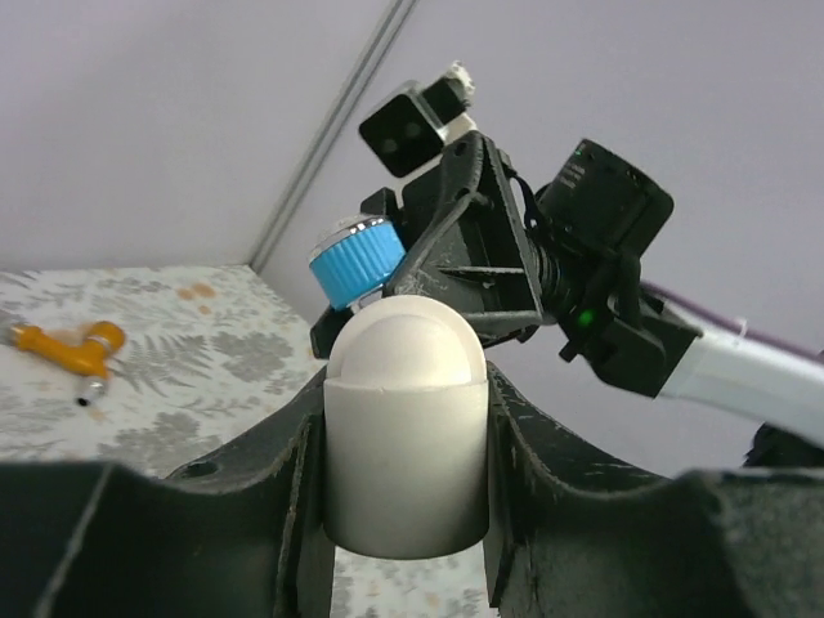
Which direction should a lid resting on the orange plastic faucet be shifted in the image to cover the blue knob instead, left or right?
Right

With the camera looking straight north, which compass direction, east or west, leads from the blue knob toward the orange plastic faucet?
West

